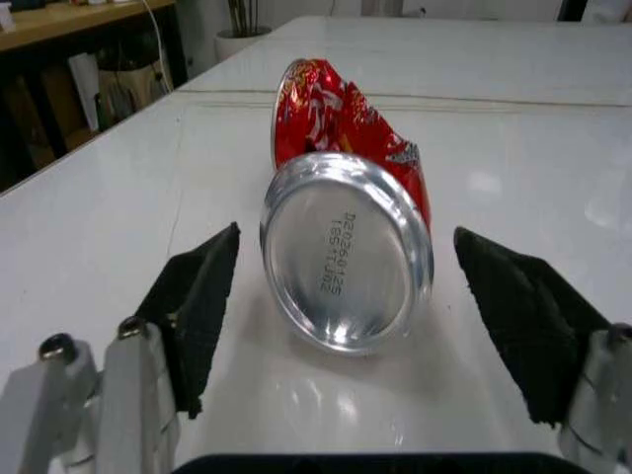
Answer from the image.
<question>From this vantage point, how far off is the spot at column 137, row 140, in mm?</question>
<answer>245 millimetres</answer>
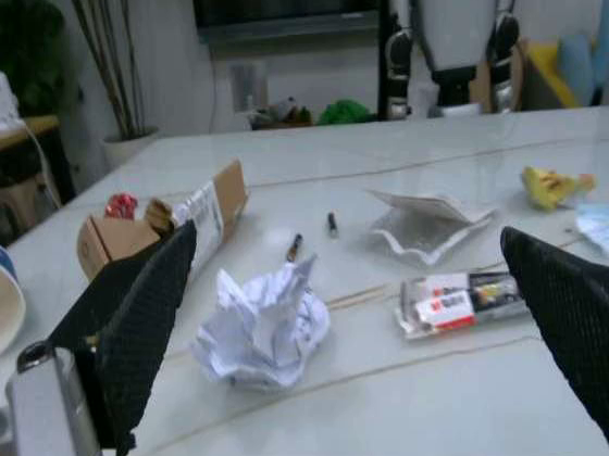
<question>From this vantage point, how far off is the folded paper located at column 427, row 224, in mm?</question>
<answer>417 millimetres</answer>
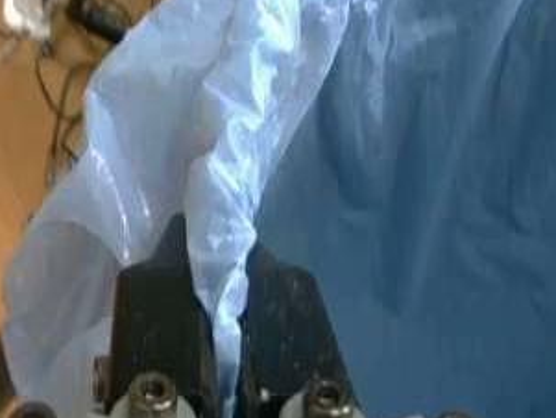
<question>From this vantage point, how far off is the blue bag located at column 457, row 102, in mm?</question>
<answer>187 millimetres</answer>
